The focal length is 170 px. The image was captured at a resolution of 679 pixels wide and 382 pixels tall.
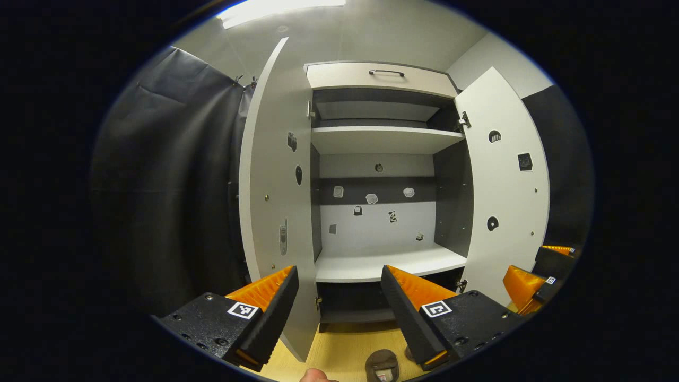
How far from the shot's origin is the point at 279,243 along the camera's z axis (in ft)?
0.694

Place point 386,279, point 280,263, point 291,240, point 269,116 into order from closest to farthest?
point 386,279 < point 269,116 < point 280,263 < point 291,240

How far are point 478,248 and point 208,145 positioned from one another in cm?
103.3

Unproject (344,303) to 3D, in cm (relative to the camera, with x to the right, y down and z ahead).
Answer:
(1.4, 43.8, 47.2)

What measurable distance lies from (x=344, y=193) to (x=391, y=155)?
0.862 ft

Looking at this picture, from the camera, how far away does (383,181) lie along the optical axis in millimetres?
660

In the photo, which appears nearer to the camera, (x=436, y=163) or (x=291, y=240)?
(x=291, y=240)

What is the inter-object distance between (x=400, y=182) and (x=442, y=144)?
24.7 centimetres

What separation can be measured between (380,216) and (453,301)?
615 mm

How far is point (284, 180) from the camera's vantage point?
0.797 feet

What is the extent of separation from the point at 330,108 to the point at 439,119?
424 mm

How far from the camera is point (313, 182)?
0.520 metres

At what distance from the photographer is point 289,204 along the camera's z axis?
0.263 m

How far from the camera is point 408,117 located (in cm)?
61.9

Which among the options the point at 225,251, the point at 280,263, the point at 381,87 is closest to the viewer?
the point at 280,263

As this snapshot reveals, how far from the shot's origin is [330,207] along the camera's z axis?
0.680m

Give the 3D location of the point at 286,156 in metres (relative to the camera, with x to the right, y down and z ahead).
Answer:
(-0.083, -0.065, 0.251)

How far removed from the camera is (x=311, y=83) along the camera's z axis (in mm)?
404

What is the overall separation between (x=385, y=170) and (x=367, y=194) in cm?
13.5

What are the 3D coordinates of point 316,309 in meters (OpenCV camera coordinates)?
(-0.063, 0.358, 0.356)

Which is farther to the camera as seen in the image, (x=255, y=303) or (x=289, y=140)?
(x=289, y=140)

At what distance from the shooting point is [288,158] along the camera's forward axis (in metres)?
0.262

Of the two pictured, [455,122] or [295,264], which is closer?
[295,264]
